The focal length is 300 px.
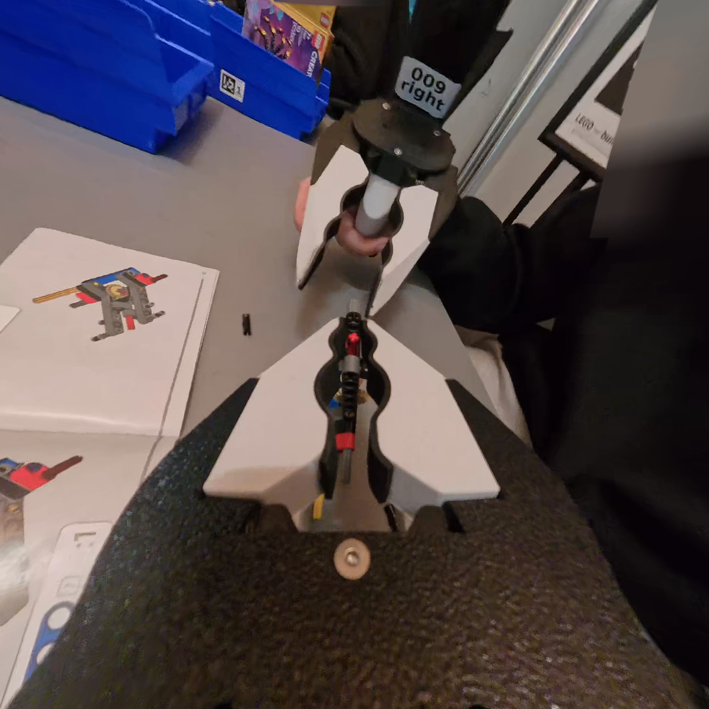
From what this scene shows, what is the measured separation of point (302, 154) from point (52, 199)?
14.19 inches

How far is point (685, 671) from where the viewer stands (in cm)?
23.5

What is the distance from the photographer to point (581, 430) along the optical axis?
0.909 ft

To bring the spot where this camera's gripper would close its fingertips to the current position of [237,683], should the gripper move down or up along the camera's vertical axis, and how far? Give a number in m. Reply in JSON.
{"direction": "down", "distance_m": 0.056}

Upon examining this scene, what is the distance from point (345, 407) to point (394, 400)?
46 mm

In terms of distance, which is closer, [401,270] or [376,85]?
[401,270]

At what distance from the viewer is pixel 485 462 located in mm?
70

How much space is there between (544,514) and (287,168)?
47.4cm

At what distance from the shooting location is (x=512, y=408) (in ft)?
1.231

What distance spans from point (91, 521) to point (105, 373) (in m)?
0.077

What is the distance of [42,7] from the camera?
0.696 ft

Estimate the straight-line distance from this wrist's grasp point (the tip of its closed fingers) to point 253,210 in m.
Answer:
0.229

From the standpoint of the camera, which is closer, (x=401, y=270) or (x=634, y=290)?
(x=401, y=270)

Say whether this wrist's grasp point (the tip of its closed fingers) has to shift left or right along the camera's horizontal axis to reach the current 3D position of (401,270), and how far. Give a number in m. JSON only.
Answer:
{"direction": "right", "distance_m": 0.028}

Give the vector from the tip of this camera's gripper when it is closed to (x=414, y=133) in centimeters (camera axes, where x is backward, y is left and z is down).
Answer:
(-5.4, -4.2, -13.9)

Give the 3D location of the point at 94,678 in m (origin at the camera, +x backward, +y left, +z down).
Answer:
(-0.038, 0.033, 0.042)

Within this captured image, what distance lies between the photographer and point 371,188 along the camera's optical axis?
216 millimetres

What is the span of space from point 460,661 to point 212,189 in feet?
1.203

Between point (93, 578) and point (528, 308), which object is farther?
point (528, 308)

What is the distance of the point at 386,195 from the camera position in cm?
21.7

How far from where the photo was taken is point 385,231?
0.240 m

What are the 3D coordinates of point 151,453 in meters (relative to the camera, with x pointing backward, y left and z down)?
(-0.124, 0.085, 0.041)

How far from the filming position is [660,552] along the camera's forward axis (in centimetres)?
23.3

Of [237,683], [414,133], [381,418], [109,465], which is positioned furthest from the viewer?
[414,133]

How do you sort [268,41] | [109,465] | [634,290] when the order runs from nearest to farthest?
[109,465] → [634,290] → [268,41]

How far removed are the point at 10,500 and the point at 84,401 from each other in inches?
2.04

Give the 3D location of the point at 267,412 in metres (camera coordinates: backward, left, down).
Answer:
(-0.084, 0.025, 0.016)
